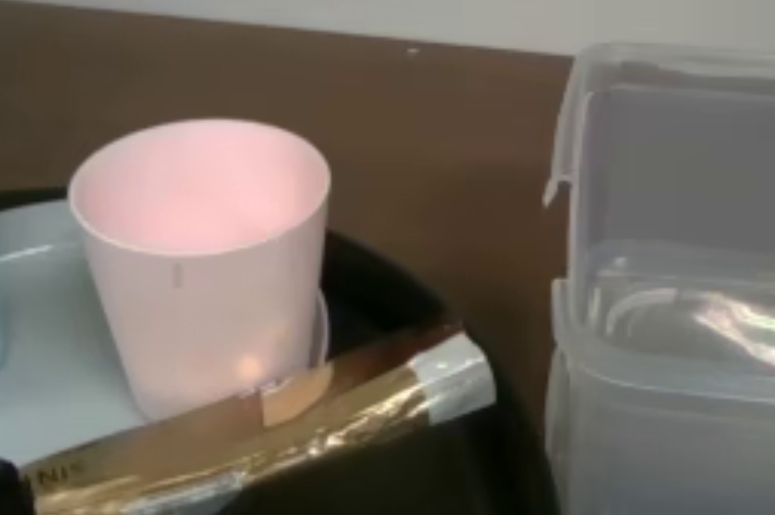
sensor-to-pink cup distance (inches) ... 13.1
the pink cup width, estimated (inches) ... 2.7
